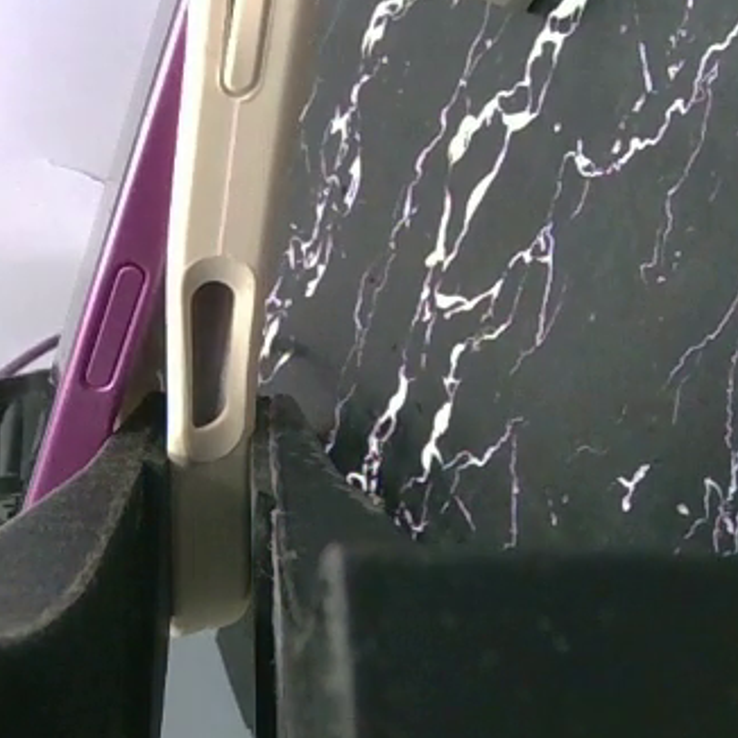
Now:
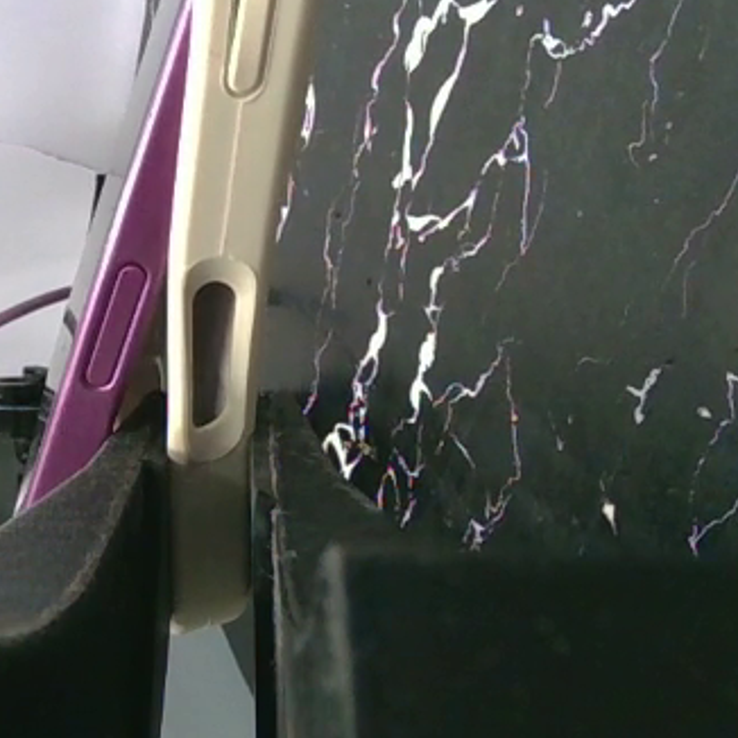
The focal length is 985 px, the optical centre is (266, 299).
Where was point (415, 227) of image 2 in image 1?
[442, 304]
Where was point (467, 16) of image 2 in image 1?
[509, 123]
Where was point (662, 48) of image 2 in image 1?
[678, 185]
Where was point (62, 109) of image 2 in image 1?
[114, 139]
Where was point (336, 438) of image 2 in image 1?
[348, 485]
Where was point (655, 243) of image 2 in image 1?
[655, 354]
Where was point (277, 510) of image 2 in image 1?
on the gripper
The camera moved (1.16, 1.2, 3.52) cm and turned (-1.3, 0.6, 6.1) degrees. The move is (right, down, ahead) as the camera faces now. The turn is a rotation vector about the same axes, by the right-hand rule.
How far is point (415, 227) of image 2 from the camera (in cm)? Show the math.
In image 1: (442, 304)
Lens distortion: small
Without the rotation = (442, 304) rotated by (1.3, -0.6, -6.1) degrees = (430, 264)
Shift in y = 264 - 227 = 37 px
Pixels from centre = 264 - 299 = -35 px
Depth = (focal length * move down - pixels from centre * move ahead) / shift = (985 * 1.2 - (-35) * 3.52) / 37 = (1182 - (-123.2)) / 37 = 1305.2 / 37 = 35.3 cm
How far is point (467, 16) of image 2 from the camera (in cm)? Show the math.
In image 1: (509, 123)
Lens distortion: small
Without the rotation = (509, 123) rotated by (1.3, -0.6, -6.1) degrees = (478, 76)
Shift in y = 76 - 16 = 60 px
Pixels from centre = 76 - 299 = -223 px
Depth = (focal length * move down - pixels from centre * move ahead) / shift = (985 * 1.2 - (-223) * 3.52) / 60 = (1182 - (-784.96)) / 60 = 1966.96 / 60 = 32.8 cm
